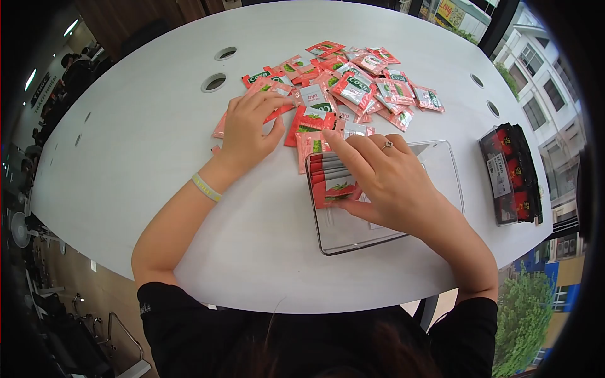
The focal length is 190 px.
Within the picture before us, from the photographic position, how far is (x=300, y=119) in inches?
11.85

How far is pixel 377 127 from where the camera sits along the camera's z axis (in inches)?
11.87

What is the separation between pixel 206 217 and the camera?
26.7 cm

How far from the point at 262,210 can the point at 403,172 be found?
19.1 cm

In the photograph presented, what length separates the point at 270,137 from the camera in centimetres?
25.9

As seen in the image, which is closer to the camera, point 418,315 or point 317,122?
point 317,122

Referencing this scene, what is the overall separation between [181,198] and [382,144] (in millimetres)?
264

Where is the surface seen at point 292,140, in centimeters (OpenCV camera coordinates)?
(-0.8, -8.5, 29.8)

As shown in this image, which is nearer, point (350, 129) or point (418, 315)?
point (350, 129)

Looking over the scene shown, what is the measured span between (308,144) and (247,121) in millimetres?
101

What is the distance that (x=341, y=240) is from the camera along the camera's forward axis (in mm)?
256

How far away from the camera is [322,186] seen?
21.0cm

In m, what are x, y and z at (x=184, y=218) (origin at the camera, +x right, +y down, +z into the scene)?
(-0.158, 0.034, 0.235)

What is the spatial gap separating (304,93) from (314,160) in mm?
169

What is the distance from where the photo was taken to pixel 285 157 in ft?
0.971

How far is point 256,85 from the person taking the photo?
322mm

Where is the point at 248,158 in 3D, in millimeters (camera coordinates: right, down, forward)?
(-66, -49, 254)

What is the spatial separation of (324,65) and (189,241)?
1.339 ft

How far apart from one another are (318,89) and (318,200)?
200 millimetres

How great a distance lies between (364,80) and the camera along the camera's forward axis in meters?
0.310
